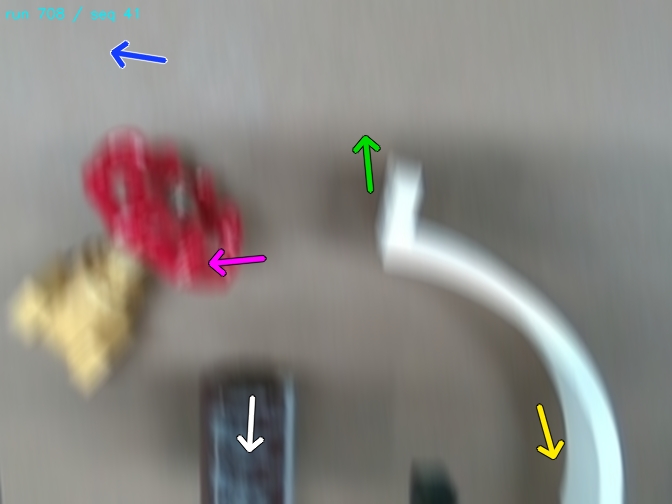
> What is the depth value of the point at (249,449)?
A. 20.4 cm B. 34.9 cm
A
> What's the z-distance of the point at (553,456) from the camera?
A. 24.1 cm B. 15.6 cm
A
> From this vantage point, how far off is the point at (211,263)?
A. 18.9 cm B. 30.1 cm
A
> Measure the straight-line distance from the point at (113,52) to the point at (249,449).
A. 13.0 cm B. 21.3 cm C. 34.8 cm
A
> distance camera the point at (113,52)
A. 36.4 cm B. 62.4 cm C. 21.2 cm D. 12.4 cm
C
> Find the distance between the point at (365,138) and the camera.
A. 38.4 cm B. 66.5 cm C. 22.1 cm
C
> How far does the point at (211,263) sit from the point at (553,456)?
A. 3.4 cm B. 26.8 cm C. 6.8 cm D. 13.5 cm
D
